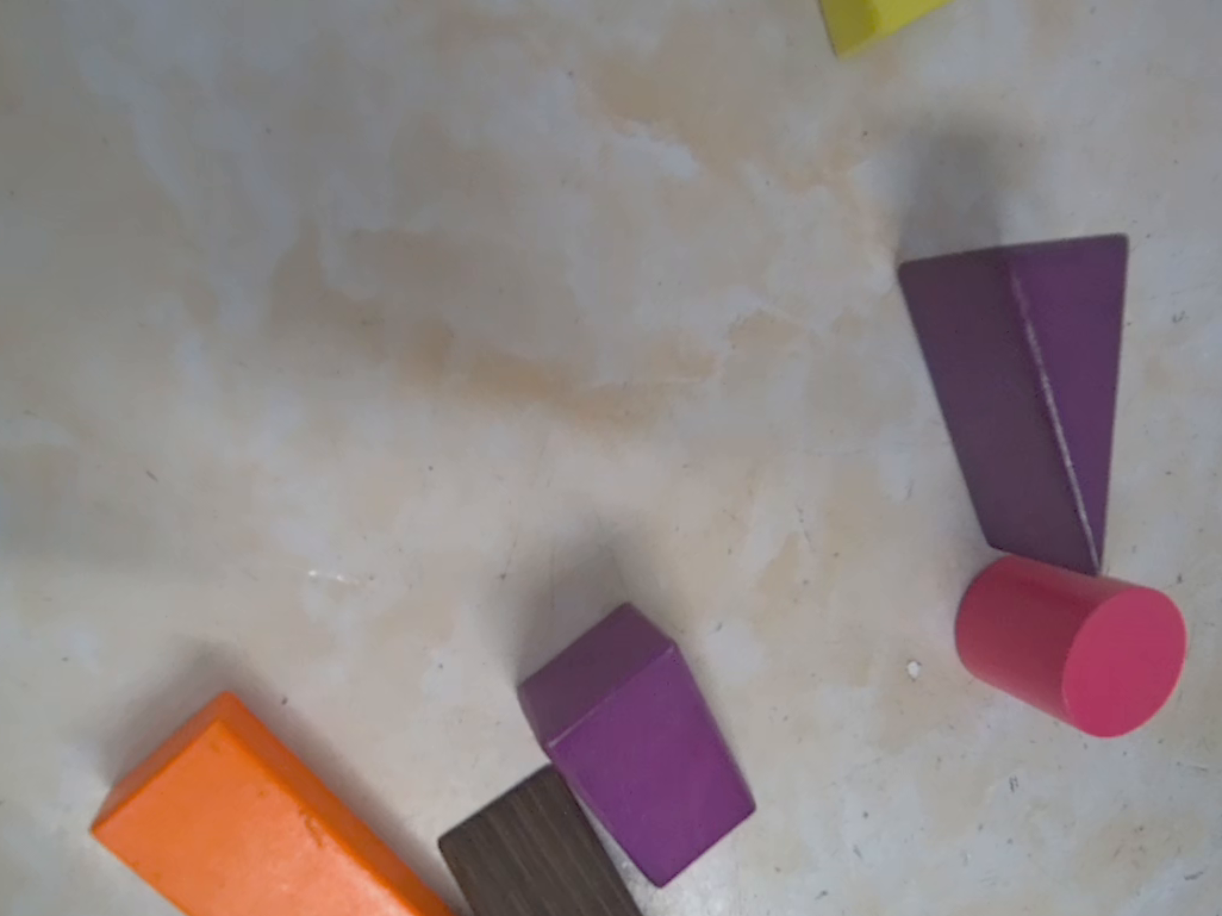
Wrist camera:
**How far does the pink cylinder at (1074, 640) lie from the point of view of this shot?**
Around 15.6 centimeters.

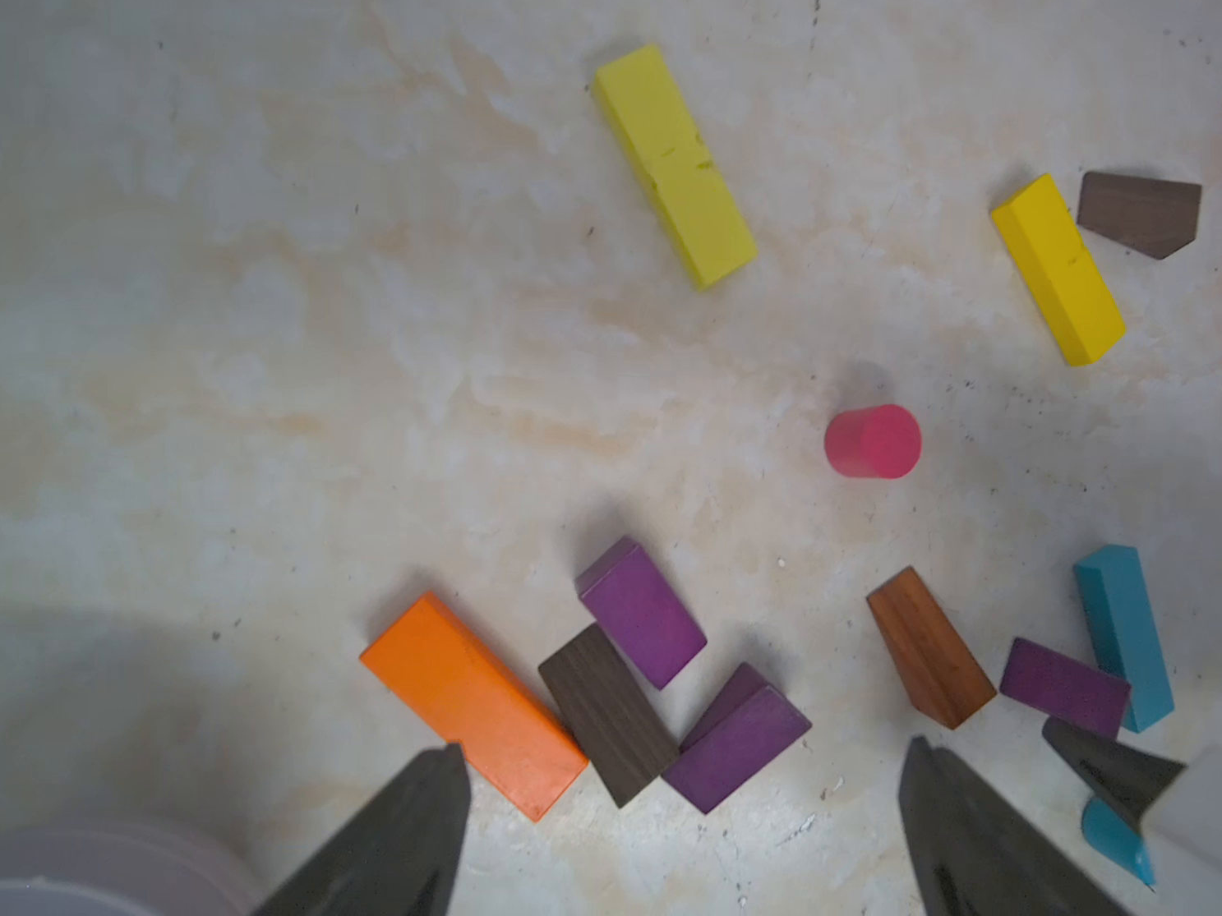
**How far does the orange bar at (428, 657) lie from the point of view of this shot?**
Around 20.2 centimeters.

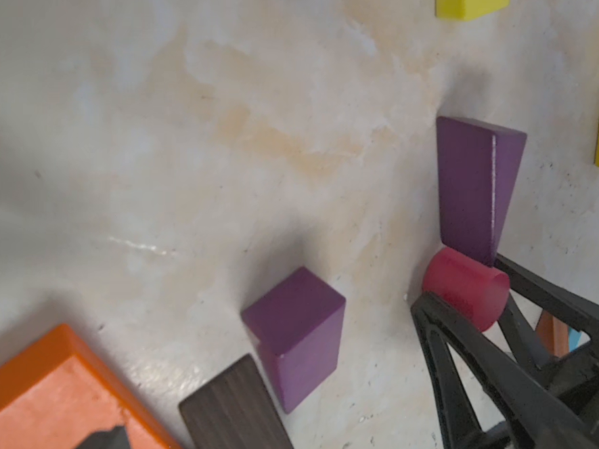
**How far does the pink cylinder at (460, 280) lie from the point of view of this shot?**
Around 21.4 centimeters.

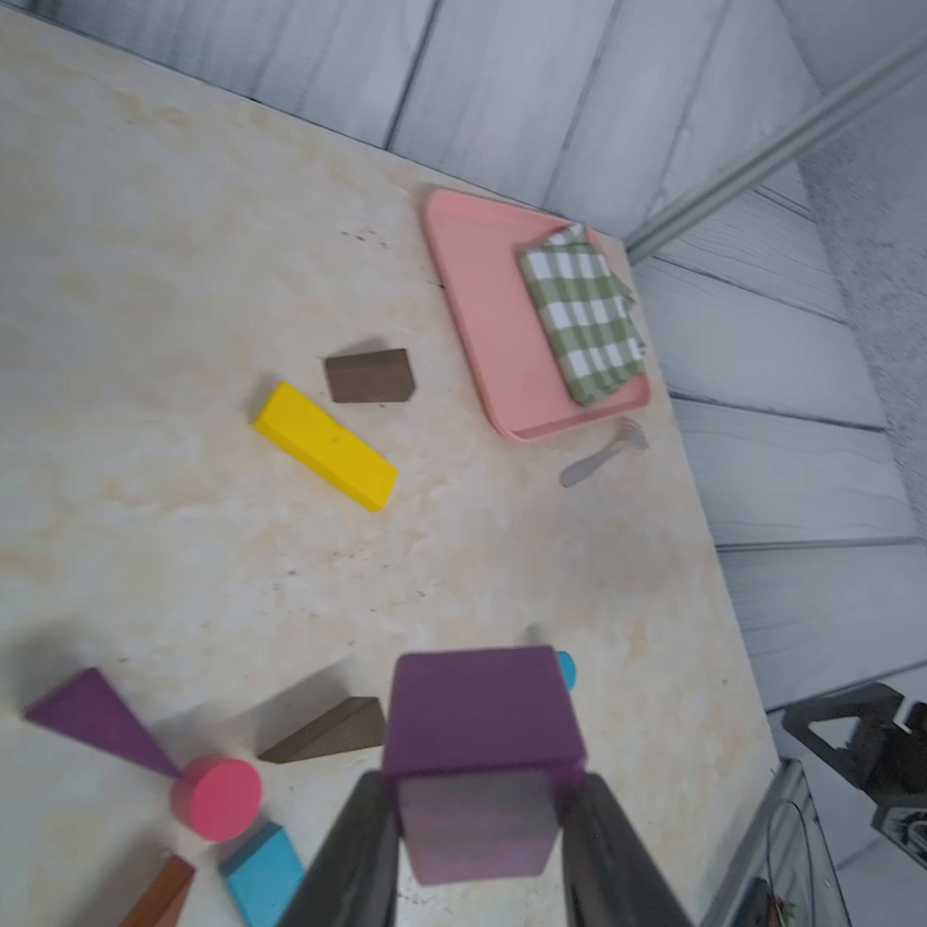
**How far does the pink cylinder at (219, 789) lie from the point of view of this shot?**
Around 22.2 centimeters.

